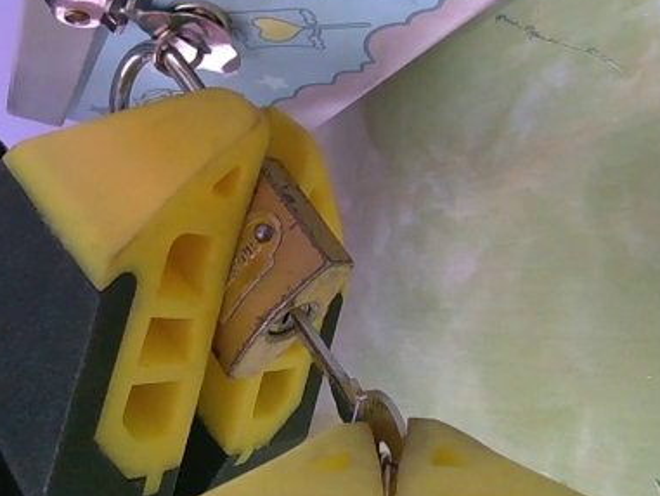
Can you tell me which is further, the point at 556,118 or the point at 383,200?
the point at 383,200

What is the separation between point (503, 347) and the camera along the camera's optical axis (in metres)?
0.157

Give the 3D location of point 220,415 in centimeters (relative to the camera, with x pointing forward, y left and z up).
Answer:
(12.8, 2.0, -3.1)

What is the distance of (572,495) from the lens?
0.234ft

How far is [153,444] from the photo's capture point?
113 mm

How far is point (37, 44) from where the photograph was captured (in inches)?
6.23

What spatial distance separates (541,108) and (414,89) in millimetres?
52

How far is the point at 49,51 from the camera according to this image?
0.161 m

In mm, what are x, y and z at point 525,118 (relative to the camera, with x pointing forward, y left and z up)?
(149, -44, 29)

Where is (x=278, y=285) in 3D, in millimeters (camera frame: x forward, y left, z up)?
(110, 8, -6)

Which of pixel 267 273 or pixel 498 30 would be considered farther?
pixel 498 30

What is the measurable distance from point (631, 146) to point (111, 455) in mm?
104

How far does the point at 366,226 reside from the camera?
0.214 metres

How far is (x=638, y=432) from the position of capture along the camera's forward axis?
0.124 meters

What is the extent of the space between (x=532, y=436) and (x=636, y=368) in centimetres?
3.4

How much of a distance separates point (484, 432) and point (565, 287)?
46 mm

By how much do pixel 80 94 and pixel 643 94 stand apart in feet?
0.456

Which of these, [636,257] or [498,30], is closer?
[636,257]

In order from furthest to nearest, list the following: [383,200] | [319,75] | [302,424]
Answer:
[383,200] > [319,75] > [302,424]

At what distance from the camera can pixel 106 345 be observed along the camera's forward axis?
10.0 centimetres

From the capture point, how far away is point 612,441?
0.426ft

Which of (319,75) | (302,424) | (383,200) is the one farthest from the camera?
(383,200)

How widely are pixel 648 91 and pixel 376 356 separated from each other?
0.386ft
